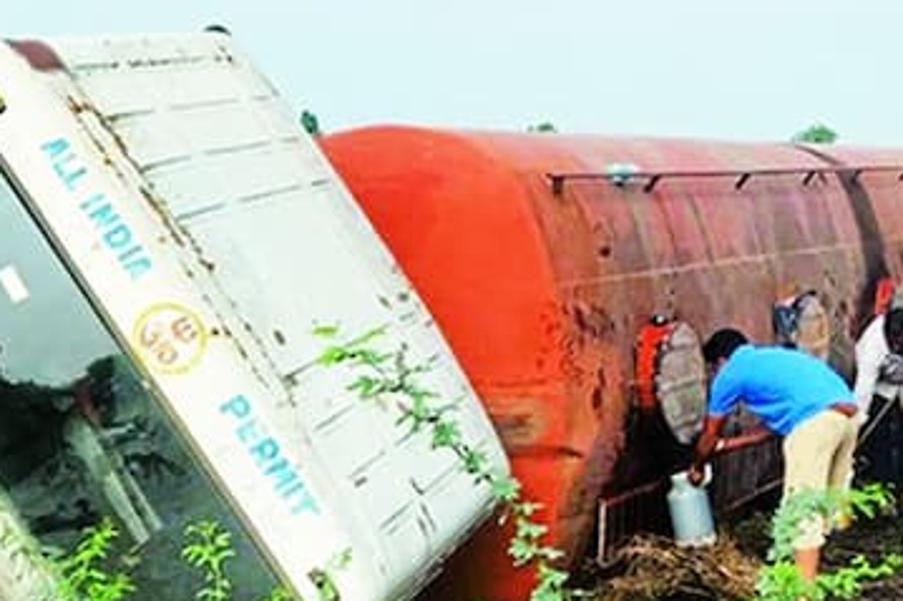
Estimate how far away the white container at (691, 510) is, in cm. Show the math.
Endpoints: (682, 472), (696, 548)
Real size ≈ 36.9 cm
Apparent size = √((696 - 682)² + (548 - 472)²) = 77 px
Focal length ≈ 1260 px
Depth = focal length · real size / apparent size = 1260 · 36.9 / 77 = 603.8 cm
